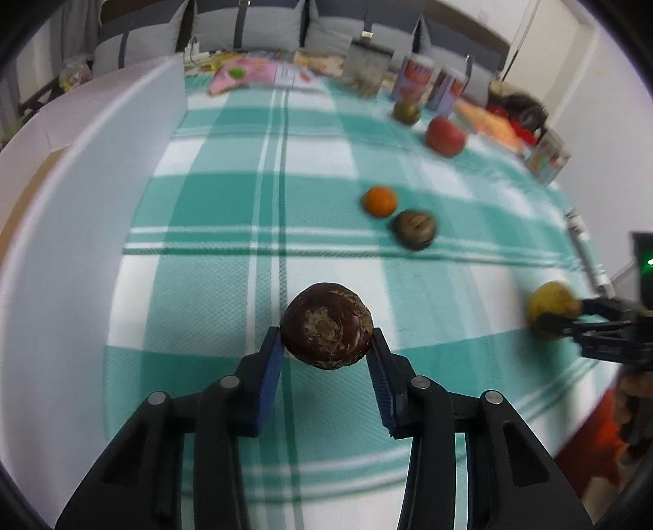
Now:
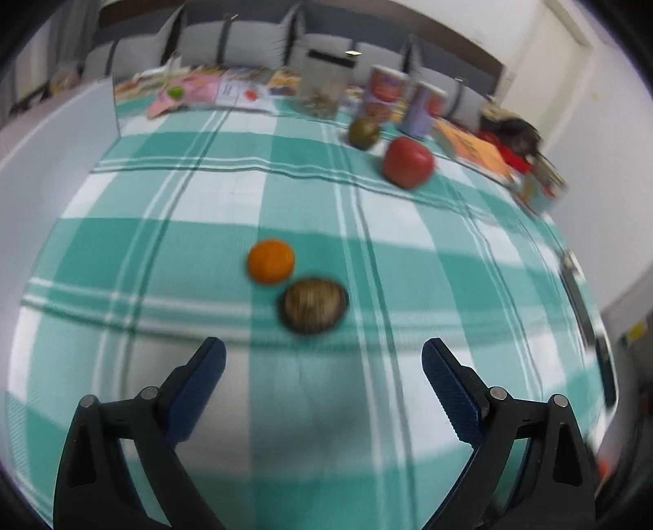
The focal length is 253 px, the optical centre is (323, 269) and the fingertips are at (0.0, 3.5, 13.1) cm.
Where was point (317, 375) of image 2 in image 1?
[427, 274]
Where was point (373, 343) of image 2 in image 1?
[454, 256]
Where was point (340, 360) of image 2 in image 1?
[439, 265]
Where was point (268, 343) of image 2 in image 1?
[392, 254]
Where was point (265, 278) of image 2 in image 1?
[380, 211]
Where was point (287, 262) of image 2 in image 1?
[393, 201]
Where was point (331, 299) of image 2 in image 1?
[431, 221]
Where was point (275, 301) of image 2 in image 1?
[389, 227]
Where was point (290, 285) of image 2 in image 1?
[397, 216]
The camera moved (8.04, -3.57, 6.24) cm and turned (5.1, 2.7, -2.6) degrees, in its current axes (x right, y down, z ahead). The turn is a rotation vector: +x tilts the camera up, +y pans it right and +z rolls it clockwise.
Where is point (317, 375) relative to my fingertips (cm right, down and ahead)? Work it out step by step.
Match in image 1: (427, 274)
Lens distortion: too large to triangulate
Depth ≈ 13.9 cm
Right of the camera ≈ -0.3 cm
Down from the camera ≈ 6.2 cm
From the fingertips = (right, down, depth) − fingertips = (-0.3, 6.2, 13.9) − (0.0, 3.5, 13.1) = (-0.3, 2.7, 0.8) cm
Between the fingers? no
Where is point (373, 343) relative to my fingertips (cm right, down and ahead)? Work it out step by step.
Match in image 1: (454, 256)
Lens distortion: too large to triangulate
Depth ≈ 16.0 cm
Right of the camera ≈ 3.3 cm
Down from the camera ≈ 4.8 cm
From the fingertips = (right, down, depth) − fingertips = (3.3, 4.8, 16.0) − (0.0, 3.5, 13.1) = (3.3, 1.3, 2.9) cm
Between the fingers? no
